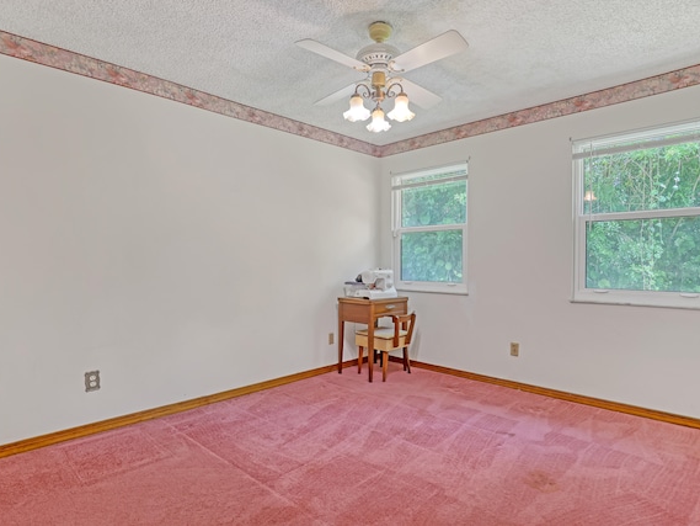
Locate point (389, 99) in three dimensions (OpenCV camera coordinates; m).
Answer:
(0.29, -1.23, 3.16)

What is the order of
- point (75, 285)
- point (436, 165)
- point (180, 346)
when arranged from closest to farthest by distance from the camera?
point (75, 285) < point (180, 346) < point (436, 165)

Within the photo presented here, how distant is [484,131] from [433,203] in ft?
2.71

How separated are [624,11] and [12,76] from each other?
3317 mm

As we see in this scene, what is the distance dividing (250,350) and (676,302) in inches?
123

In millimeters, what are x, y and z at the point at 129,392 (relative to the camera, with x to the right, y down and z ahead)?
(-1486, 871, 2797)

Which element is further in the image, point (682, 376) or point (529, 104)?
point (529, 104)

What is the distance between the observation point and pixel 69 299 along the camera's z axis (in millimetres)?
2545

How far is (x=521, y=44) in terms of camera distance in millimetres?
2496

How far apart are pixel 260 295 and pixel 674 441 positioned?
298 cm

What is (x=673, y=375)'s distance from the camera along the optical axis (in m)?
2.90

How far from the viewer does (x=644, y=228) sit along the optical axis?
3047mm

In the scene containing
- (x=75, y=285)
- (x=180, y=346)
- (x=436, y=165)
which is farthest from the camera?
(x=436, y=165)

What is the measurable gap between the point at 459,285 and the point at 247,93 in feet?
8.26

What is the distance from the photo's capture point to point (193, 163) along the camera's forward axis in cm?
312

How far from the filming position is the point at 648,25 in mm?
2289

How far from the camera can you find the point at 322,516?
182 centimetres

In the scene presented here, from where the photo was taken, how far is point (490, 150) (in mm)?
3777

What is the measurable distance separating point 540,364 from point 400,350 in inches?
55.1

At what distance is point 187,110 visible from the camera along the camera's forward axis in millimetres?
3080

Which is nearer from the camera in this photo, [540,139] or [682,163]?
[682,163]

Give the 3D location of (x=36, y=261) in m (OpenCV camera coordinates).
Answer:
(-1.85, -0.01, 2.42)
